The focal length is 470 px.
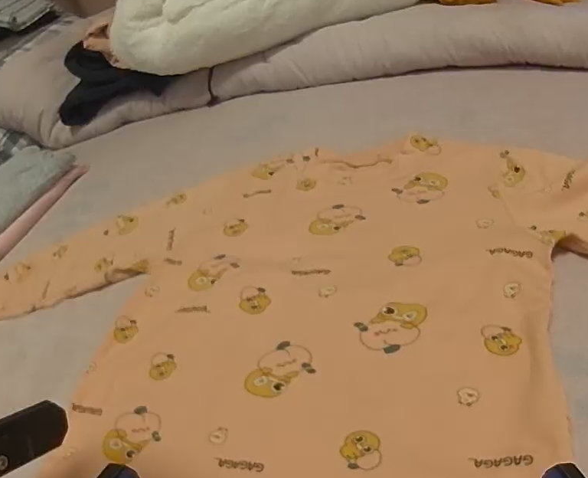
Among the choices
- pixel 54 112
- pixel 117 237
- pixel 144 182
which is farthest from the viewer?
pixel 54 112

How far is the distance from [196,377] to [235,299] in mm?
69

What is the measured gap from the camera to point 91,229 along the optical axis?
0.52 meters

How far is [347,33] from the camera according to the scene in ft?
2.02

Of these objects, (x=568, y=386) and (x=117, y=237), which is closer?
(x=568, y=386)

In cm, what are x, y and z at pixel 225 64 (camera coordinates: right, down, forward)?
(-10.8, -27.1, 69.4)

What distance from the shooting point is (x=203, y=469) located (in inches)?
9.37

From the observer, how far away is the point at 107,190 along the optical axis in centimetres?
59.7

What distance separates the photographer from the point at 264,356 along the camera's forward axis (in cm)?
29.1

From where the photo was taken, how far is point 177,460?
0.25 metres

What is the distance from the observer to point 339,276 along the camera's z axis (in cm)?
32.7

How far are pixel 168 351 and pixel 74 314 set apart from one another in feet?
0.47

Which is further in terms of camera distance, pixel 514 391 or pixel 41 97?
pixel 41 97

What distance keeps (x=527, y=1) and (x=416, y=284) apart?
605mm

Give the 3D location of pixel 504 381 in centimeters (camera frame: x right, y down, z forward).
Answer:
(11.2, 7.3, 22.5)

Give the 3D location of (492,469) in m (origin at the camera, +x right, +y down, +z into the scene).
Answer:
(0.093, 0.107, 0.190)

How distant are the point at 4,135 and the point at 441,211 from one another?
926 mm

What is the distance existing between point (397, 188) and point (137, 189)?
0.33m

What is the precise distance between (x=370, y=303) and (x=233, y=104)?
19.21 inches

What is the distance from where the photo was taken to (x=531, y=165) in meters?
0.36

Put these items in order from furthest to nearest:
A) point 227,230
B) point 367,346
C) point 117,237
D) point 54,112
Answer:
point 54,112 → point 117,237 → point 227,230 → point 367,346

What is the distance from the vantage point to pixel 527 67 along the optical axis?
538 millimetres

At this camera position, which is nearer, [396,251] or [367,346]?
[367,346]
